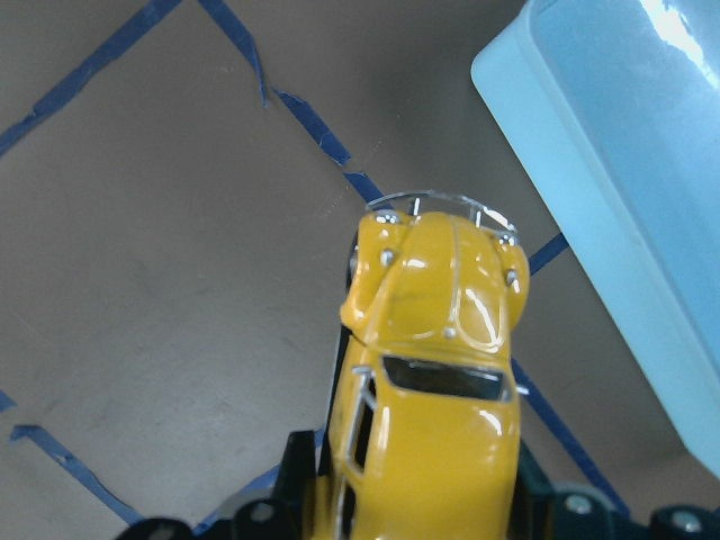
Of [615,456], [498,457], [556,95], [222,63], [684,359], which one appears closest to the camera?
[498,457]

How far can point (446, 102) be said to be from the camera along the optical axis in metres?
0.29

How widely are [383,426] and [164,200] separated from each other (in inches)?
8.34

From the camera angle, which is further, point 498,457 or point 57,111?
point 57,111

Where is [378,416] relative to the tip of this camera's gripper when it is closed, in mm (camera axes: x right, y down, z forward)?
(-8, -25, -39)

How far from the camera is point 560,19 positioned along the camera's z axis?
28.3cm

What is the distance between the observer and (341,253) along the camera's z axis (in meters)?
0.30

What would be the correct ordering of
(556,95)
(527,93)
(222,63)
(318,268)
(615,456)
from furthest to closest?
(615,456)
(318,268)
(222,63)
(527,93)
(556,95)

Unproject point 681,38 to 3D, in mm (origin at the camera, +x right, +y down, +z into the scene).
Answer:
(178, -129, 292)

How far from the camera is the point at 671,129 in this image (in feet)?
0.99

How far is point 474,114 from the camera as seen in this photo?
29.1cm

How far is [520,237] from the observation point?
309mm

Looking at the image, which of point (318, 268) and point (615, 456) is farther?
point (615, 456)

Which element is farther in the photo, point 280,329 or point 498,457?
point 280,329

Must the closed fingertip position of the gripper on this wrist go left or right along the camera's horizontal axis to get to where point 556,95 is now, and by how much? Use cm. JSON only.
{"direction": "right", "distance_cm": 6.1}

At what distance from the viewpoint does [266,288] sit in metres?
0.30

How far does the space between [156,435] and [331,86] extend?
0.745 ft

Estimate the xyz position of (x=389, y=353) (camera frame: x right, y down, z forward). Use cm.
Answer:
(0.6, 2.1, 12.7)

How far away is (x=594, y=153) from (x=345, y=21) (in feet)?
0.49

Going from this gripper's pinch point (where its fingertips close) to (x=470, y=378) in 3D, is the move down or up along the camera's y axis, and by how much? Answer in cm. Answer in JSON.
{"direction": "up", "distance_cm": 3.3}

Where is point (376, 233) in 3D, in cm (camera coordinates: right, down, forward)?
(0.3, -0.9, 13.9)

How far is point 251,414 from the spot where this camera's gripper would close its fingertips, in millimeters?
177

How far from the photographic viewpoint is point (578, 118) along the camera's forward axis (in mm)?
196

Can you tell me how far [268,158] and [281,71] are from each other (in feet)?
0.15

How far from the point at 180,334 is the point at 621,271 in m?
0.24

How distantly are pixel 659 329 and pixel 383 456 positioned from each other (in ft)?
0.65

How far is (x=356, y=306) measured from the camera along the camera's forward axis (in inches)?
5.41
